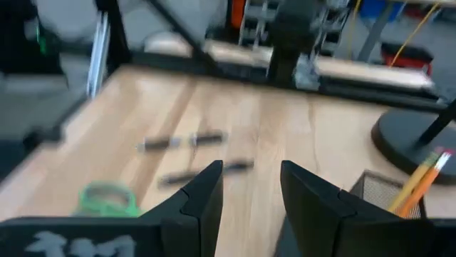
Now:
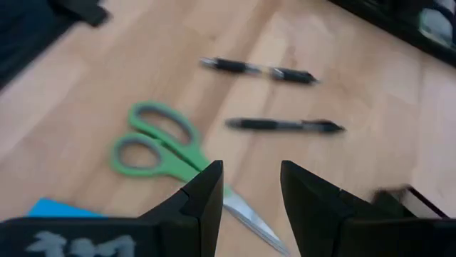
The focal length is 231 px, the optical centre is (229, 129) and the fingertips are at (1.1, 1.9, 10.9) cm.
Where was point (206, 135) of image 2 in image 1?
[141, 198]
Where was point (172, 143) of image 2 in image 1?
[113, 210]
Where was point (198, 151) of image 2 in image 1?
[136, 210]
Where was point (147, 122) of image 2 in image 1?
[94, 201]
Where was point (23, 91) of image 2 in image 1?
out of view
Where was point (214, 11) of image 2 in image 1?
[143, 112]
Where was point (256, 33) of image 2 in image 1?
[176, 118]
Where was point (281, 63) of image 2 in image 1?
[198, 131]
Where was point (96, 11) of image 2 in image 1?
[55, 135]
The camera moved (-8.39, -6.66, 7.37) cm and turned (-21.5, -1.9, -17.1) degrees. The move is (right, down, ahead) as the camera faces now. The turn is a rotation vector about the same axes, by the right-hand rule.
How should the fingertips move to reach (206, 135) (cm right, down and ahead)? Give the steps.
Same point in image 1: (141, 198)
Lens distortion: small
Without the rotation = (141, 198) rotated by (21.5, 1.9, 17.1) degrees = (148, 84)
Shift in x = 148 - 206 = -58 px
Pixels from centre = 148 - 229 = -81 px
Depth = (focal length × move right - pixels from centre × move ahead) / shift = (231 × (-8.39) - (-81) × 7.37) / (-58) = (-1938.09 - (-596.97)) / (-58) = -1341.12 / (-58) = 23.1 cm
Right of the camera = (x - centre x) × depth / focal length = (206 - 229) × 23.1 / 231 = -2.3 cm
Down from the camera = (y - centre y) × depth / focal length = (135 - 129) × 23.1 / 231 = 0.6 cm
From the fingertips = (right, down, depth) - fingertips = (-2.3, 0.6, 23.1) - (1.1, 1.9, 10.9) = (-3.4, -1.3, 12.2) cm
Between the fingers? no
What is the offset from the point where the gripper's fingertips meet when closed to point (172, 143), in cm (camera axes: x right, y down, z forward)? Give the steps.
Same point in image 1: (113, 210)
Lens distortion: small
Without the rotation = (113, 210) rotated by (21.5, 1.9, 17.1) degrees = (121, 87)
Shift in y = 87 - 143 = -56 px
Pixels from centre = 87 - 129 = -42 px
Depth = (focal length × move down - pixels from centre × move ahead) / shift = (231 × (-6.66) - (-42) × 7.37) / (-56) = (-1538.46 - (-309.54)) / (-56) = -1228.92 / (-56) = 21.9 cm
Right of the camera = (x - centre x) × depth / focal length = (172 - 229) × 21.9 / 231 = -5.4 cm
Down from the camera = (y - centre y) × depth / focal length = (143 - 129) × 21.9 / 231 = 1.3 cm
From the fingertips = (right, down, depth) - fingertips = (-5.4, 1.3, 21.9) - (1.1, 1.9, 10.9) = (-6.5, -0.6, 11.0) cm
Between the fingers? no
